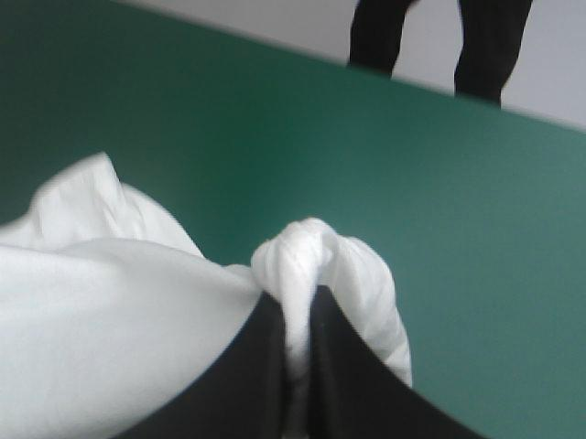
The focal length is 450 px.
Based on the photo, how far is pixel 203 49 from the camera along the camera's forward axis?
0.669m

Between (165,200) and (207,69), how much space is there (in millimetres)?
214

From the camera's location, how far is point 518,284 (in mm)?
489

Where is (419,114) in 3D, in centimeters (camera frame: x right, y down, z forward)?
(17.0, -11.1, 60.3)

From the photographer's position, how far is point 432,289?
0.490 m

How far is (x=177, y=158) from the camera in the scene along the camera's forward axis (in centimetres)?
58.1

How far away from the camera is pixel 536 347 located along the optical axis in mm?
456

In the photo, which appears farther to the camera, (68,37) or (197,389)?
(68,37)

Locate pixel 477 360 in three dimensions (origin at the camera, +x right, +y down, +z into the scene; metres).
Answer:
(0.184, 0.161, 0.452)

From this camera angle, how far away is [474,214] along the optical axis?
0.531 m

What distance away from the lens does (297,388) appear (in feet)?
0.313

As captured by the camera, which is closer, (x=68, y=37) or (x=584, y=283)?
(x=584, y=283)

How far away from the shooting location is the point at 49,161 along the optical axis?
0.585m

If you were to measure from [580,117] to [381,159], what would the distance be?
50.43 inches

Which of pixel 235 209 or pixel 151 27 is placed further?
pixel 151 27

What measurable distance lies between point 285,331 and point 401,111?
551 millimetres
